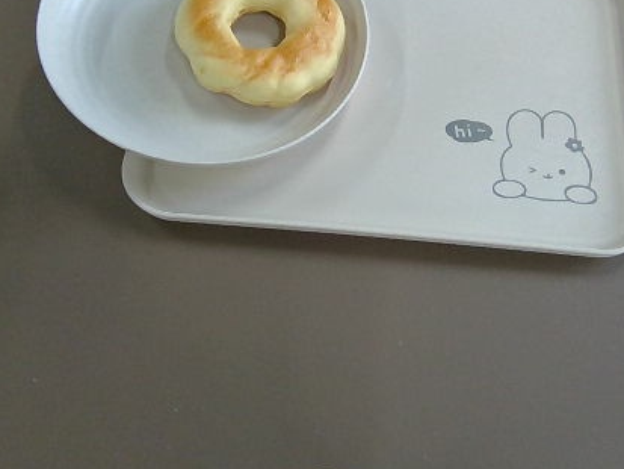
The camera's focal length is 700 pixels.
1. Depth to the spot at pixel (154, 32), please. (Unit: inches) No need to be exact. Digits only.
17
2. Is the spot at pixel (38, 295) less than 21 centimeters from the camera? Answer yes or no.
No.
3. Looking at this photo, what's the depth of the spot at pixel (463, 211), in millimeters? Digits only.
402
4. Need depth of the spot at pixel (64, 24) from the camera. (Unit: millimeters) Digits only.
421
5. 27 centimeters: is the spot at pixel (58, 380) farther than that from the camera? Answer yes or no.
Yes.
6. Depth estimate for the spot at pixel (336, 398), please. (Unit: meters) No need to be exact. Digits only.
0.36
